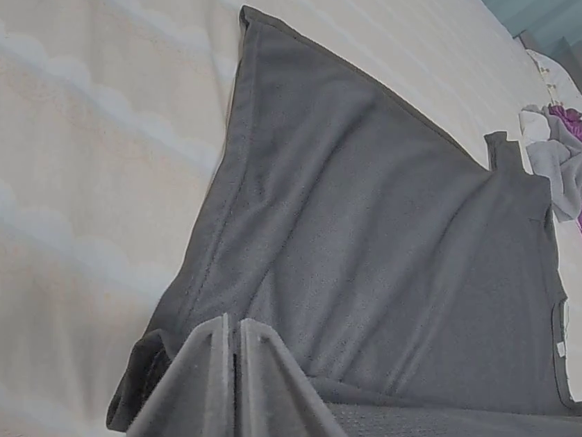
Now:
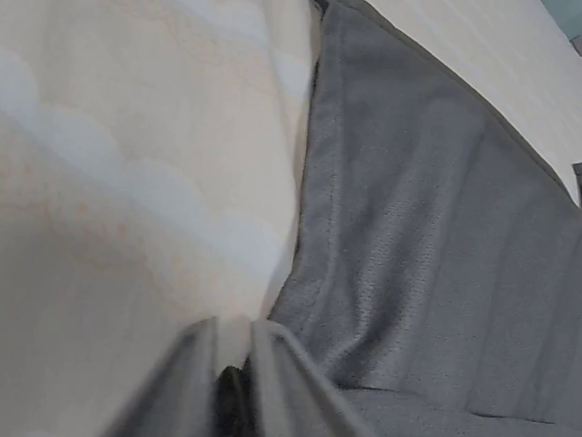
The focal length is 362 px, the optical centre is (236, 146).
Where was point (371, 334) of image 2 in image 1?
[272, 206]
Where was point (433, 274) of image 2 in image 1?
[317, 182]
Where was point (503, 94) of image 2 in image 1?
[406, 80]
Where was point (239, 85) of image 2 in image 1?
[193, 75]
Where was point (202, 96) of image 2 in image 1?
[172, 81]
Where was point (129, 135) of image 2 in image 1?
[135, 100]
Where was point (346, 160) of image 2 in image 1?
[258, 116]
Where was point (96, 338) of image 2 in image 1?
[124, 193]
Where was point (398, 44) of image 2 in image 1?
[303, 47]
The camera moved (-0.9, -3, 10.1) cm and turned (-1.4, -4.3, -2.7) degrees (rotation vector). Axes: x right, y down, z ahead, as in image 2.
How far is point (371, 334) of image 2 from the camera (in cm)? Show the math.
Match in image 1: (272, 206)
Lens distortion: too large to triangulate
Depth ~ 10.6 cm
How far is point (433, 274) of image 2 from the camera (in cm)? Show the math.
Match in image 1: (317, 182)
Lens distortion: too large to triangulate
Depth ~ 13.0 cm
